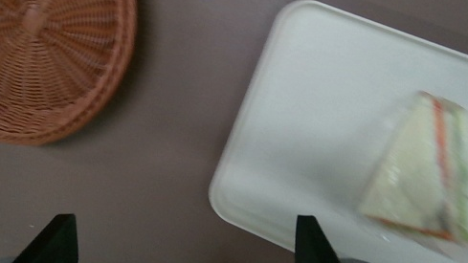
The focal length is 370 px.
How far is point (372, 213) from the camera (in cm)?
40.0
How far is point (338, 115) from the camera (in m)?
0.398
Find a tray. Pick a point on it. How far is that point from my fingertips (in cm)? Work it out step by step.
Where the fingertips would meet: pixel (189, 219), depth ≈ 16.3 cm
Tray: pixel (339, 76), depth ≈ 39.4 cm
Ahead = object depth − fingertip depth = 39.4 − 16.3 = 23.1 cm
Right of the fingertips ≈ 14.2 cm
Down from the fingertips ≈ -7.8 cm
Straight-line distance = √(ahead² + right² + down²) = √(23.1² + 14.2² + (-7.8)²) = 28.2 cm
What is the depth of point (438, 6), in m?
0.371
